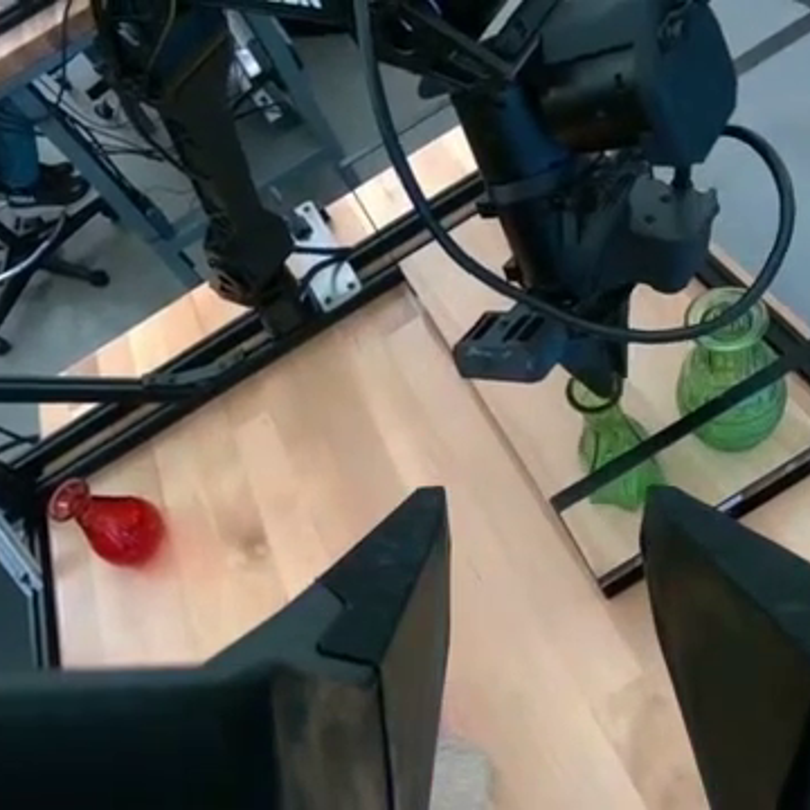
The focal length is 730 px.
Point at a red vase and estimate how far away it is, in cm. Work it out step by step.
Position in the image: (118, 518)
Opposite edges: (48, 506), (159, 541)
Span in pixels = sqrt((159 - 48)**2 + (541 - 506)**2) = 116 px
Actual span ~ 10.6 cm
Depth = focal length * actual span / span in pixels = 730 * 10.6 / 116 = 66.7 cm
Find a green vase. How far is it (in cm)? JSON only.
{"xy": [732, 352], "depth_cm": 46.0}
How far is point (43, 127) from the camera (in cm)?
194.5
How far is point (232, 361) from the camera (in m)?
0.813
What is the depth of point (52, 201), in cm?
249.0
